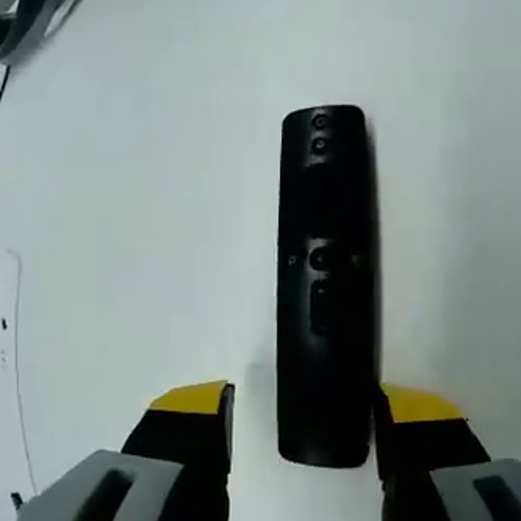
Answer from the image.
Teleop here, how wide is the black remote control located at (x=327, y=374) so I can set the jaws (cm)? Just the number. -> 3.9
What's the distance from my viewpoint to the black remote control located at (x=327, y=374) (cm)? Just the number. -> 11.6
